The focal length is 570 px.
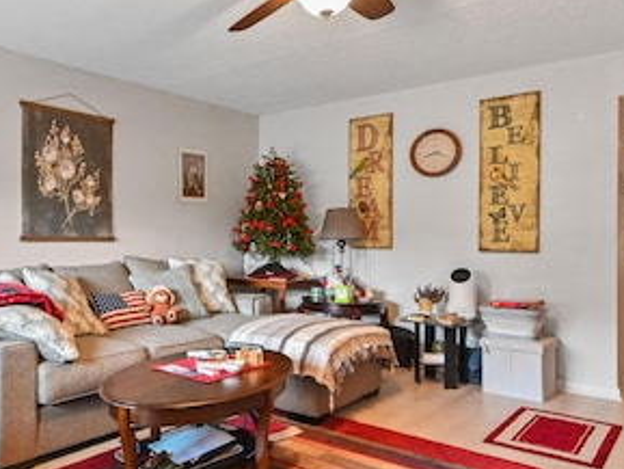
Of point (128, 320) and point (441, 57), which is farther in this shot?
point (441, 57)

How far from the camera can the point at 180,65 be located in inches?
163

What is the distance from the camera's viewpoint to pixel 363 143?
17.8 feet

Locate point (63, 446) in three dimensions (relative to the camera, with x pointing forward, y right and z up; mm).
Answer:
(2643, -1256, -1077)

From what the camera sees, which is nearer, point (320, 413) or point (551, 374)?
point (320, 413)

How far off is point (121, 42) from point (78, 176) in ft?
3.46

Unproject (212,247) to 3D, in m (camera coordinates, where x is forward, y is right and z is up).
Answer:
(5.36, -0.99, -0.13)

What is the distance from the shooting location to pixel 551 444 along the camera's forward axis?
345 centimetres

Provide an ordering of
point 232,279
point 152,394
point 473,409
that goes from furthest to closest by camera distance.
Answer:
point 232,279 > point 473,409 > point 152,394

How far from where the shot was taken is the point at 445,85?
5064mm

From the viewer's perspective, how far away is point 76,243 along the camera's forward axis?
156 inches

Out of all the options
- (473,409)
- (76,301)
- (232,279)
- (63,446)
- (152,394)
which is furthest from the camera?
(232,279)

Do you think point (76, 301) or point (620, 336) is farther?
point (620, 336)

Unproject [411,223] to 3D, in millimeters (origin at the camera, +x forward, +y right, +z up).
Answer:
(5226, 769, 88)

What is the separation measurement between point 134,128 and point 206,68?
2.65 feet

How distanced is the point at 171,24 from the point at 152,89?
1451mm

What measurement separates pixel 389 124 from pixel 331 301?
1.65 metres

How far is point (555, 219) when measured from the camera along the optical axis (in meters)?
4.70

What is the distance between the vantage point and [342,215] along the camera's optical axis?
5120 millimetres

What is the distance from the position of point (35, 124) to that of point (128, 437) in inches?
102

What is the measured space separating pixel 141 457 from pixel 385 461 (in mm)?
1234

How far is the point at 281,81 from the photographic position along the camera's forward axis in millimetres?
4719

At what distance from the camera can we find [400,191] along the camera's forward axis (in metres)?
5.27
